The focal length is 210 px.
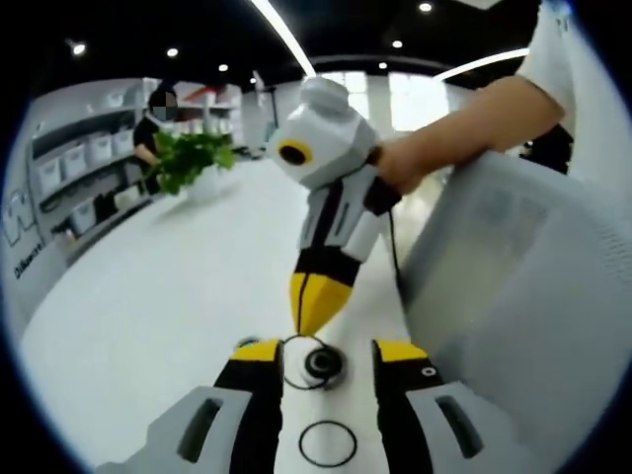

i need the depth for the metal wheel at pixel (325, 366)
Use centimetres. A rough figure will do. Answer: 15 cm.
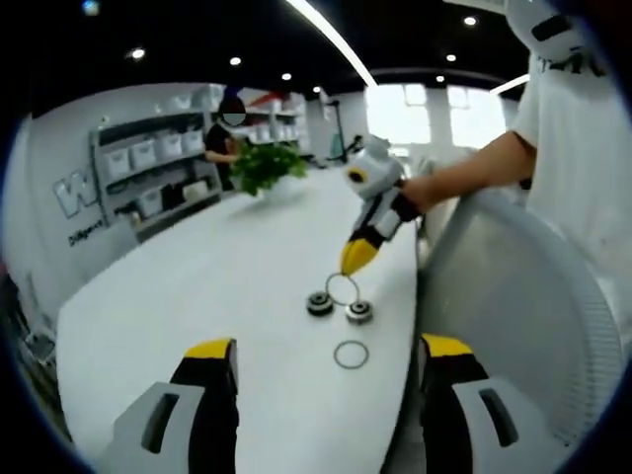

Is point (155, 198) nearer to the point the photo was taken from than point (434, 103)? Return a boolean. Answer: True
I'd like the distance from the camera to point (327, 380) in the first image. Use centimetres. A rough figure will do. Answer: 14 cm.
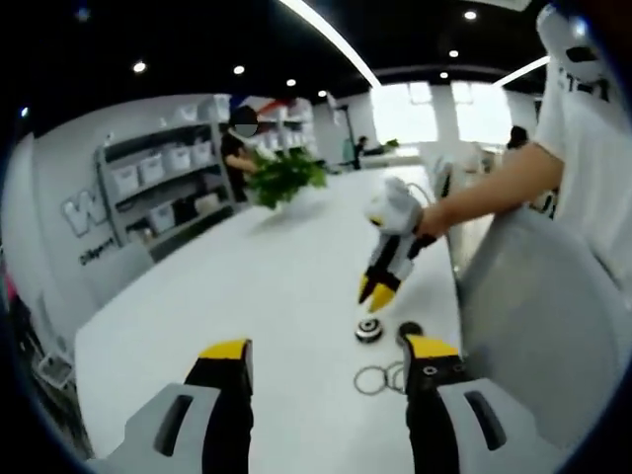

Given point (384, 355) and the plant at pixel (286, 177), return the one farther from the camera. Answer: The plant at pixel (286, 177).
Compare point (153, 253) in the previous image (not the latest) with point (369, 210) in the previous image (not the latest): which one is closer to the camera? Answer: Point (369, 210) in the previous image (not the latest).
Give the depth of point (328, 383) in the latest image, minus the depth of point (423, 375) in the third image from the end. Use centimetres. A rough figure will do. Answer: 17 cm.
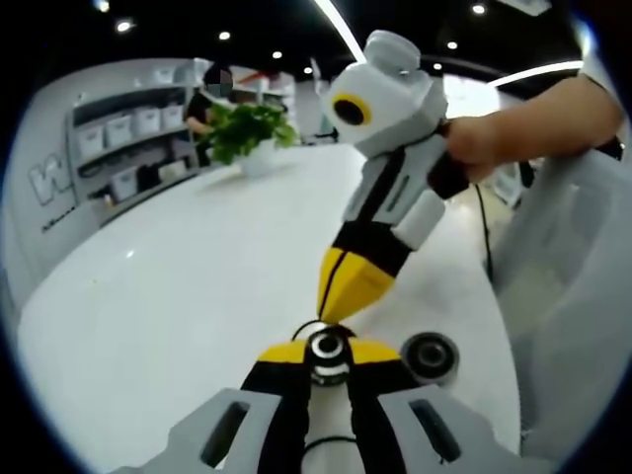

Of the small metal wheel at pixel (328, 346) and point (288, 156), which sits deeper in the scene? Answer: Point (288, 156).
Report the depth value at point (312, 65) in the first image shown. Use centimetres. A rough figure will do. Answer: 364 cm.
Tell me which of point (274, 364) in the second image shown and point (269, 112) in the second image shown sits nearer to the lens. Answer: Point (274, 364) in the second image shown.
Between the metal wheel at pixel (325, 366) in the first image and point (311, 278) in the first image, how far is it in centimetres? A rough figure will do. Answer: 8 cm.
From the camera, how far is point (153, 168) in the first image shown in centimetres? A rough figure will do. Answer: 53 cm.
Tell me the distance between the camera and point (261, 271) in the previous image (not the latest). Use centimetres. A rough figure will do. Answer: 56 cm.
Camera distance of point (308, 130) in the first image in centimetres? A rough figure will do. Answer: 13 cm.
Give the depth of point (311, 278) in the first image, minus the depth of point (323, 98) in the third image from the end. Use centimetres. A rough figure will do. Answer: -171 cm.
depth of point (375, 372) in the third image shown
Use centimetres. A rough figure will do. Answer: 24 cm.
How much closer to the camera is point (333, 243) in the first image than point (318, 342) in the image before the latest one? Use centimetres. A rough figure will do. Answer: 17 cm.
